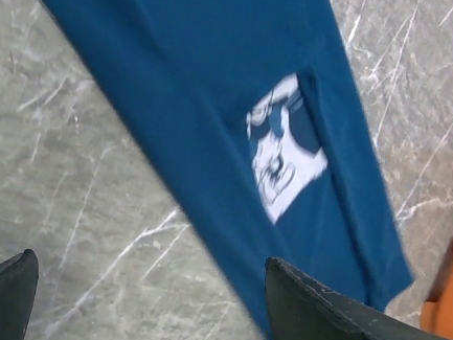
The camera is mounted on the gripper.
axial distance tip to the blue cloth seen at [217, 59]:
23 centimetres
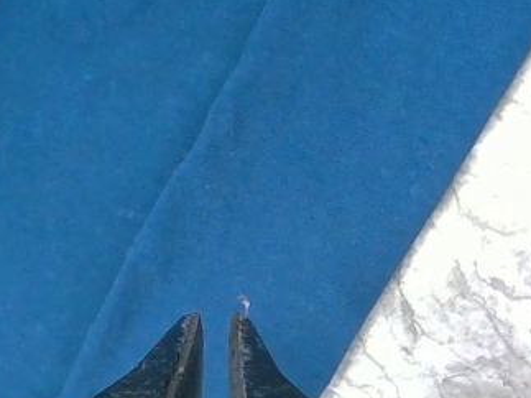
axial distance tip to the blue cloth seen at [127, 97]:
11 centimetres
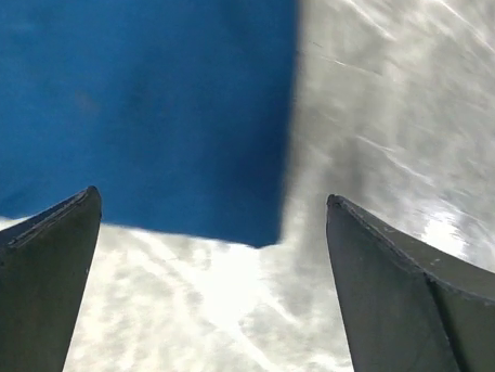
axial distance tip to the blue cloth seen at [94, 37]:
14 centimetres
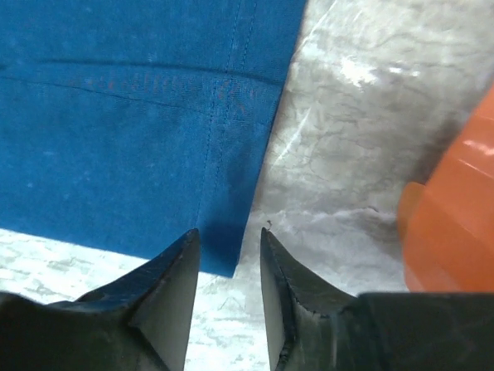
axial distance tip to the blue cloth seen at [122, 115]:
4 centimetres
